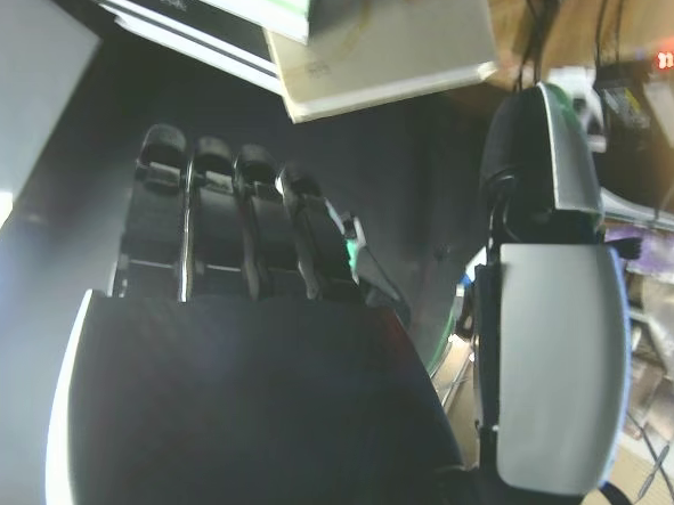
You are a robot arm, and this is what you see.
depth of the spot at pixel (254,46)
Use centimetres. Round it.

32 centimetres

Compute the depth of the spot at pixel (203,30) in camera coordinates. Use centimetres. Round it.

32 centimetres

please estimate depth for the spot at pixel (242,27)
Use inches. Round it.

12 inches

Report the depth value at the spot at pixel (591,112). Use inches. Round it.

28 inches

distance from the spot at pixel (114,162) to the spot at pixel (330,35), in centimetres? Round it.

45 centimetres

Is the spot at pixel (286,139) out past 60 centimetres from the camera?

yes

